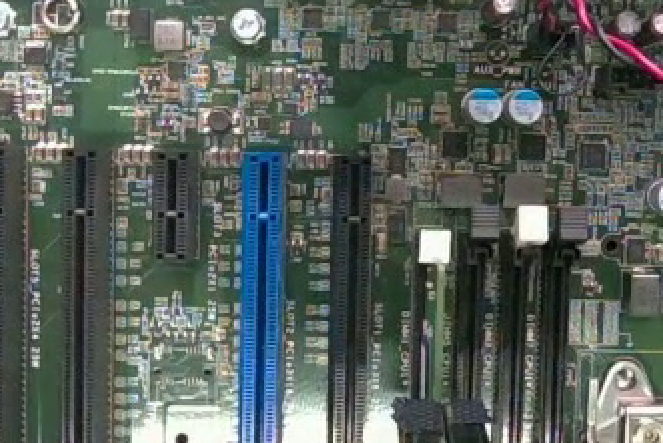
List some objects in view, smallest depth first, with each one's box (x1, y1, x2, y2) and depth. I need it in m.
- black expansion slot: [152, 152, 200, 261], 0.181 m
- black RAM slot: [451, 239, 493, 401], 0.189 m
- black RAM slot: [409, 265, 435, 399], 0.190 m

